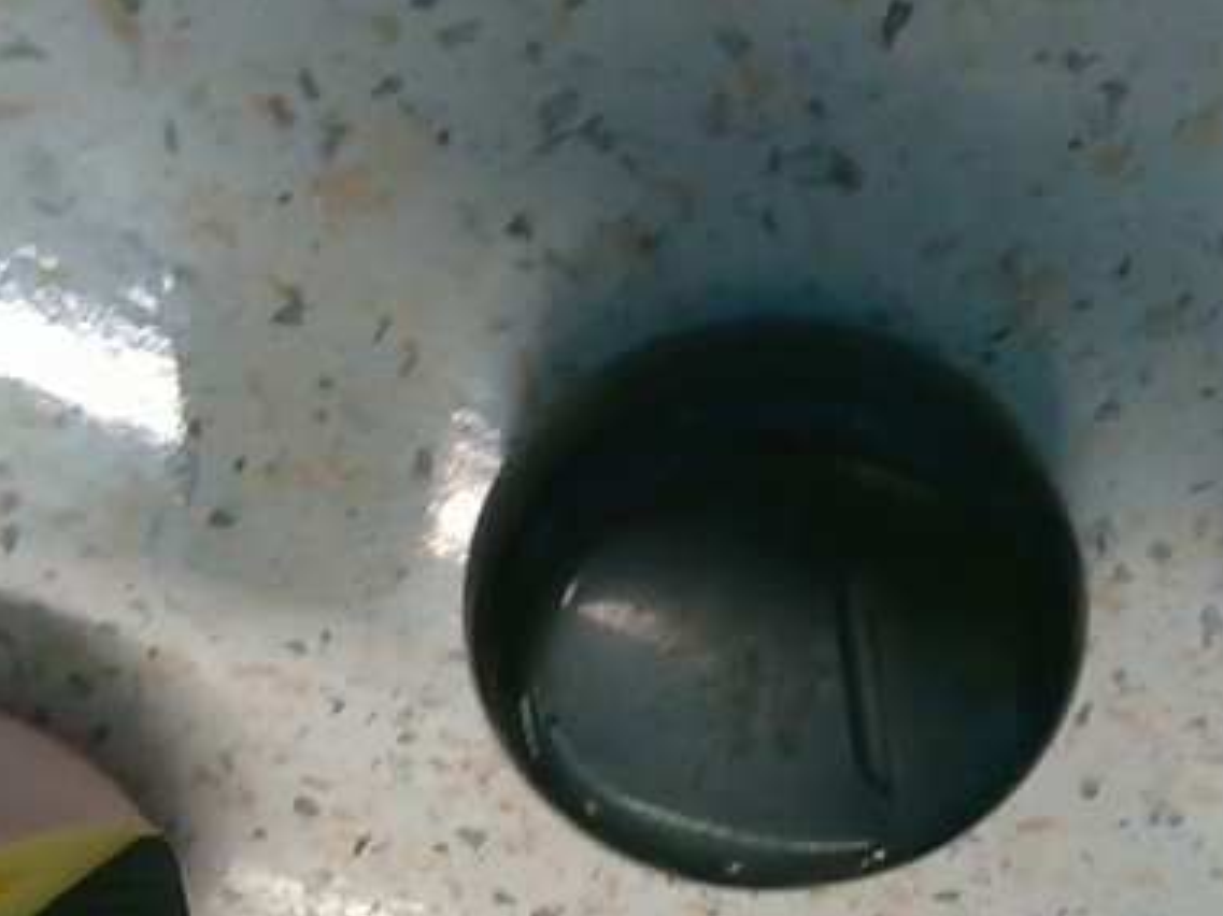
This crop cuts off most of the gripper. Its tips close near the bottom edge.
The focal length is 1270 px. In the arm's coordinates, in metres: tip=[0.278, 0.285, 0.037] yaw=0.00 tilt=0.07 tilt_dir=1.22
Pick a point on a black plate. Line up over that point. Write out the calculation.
Black plate: pixel (776, 598)
Spot straight below the gripper: (726, 805)
Gap right in the image ≈ 0.004 m
Gap up in the image ≈ 0.020 m
Image right, in the arm's axes = (cos(yaw), sin(yaw)) = (cos(0.00), sin(0.00)) = (1.000, 0.000)
Image up, in the arm's axes = (-sin(yaw), cos(yaw)) = (0.000, 1.000)
Move = gap right × image right + gap up × image up = 0.004 × (1.000, 0.000) + 0.020 × (0.000, 1.000) = (0.004, 0.020) m
Target = tip + move = (0.278, 0.285) + (0.004, 0.020) = (0.282, 0.305) m
Distance to move = √(0.004² + 0.020²) = 0.02040 m
Lined up to begin with (within 0.02 m)? 0.02040 ≥ 0.02, so no
